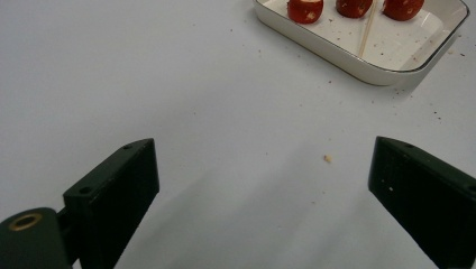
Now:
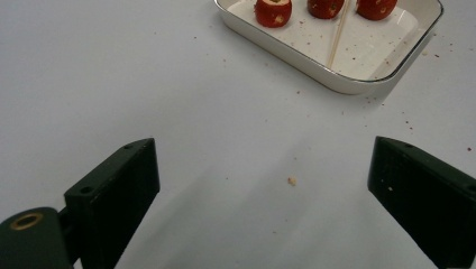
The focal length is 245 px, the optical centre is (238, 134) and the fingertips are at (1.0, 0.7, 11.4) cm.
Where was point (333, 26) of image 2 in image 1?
[361, 24]
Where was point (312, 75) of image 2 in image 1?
[343, 67]
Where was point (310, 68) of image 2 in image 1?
[341, 59]
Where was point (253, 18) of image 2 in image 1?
[285, 14]
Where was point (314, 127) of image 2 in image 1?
[346, 113]
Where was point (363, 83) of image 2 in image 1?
[393, 73]
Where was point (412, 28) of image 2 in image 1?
[437, 29]
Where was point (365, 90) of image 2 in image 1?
[394, 81]
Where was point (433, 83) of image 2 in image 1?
[460, 79]
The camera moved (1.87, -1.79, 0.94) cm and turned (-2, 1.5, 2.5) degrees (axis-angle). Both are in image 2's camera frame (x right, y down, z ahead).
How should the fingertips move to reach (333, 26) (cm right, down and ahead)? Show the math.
In image 1: (361, 24)
Lens distortion: small
Without the rotation = (361, 24) rotated by (2, -1.5, -2.5) degrees = (350, 10)
Disparity in x = 350 - 333 = 17 px
Pixels from centre = 350 - 238 = 112 px
Depth = (focal length · move right - pixels from centre · move ahead) / disparity = (245 · 1.87 - 112 · 0.94) / 17 = (458.15 - 105.28) / 17 = 352.87 / 17 = 20.8 cm
Right of the camera ≈ 8.2 cm
Down from the camera ≈ -9.3 cm
From the fingertips = (right, down, depth) - fingertips = (8.2, -9.3, 20.8) - (1.0, 0.7, 11.4) = (7.2, -10.0, 9.4) cm
Between the fingers? no
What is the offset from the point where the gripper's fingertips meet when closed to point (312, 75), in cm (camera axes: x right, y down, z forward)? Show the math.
In image 1: (343, 67)
Lens distortion: small
Without the rotation = (343, 67) rotated by (2, -1.5, -2.5) degrees = (333, 54)
Disparity in x = 333 - 312 = 21 px
Pixels from centre = 333 - 238 = 95 px
Depth = (focal length · move right - pixels from centre · move ahead) / disparity = (245 · 1.87 - 95 · 0.94) / 21 = (458.15 - 89.3) / 21 = 368.85 / 21 = 17.6 cm
Right of the camera = (x - centre x) · depth / focal length = (312 - 238) · 17.6 / 245 = 5.3 cm
Down from the camera = (y - centre y) · depth / focal length = (75 - 134) · 17.6 / 245 = -4.2 cm
From the fingertips = (right, down, depth) - fingertips = (5.3, -4.2, 17.6) - (1.0, 0.7, 11.4) = (4.3, -4.9, 6.2) cm
Between the fingers? no
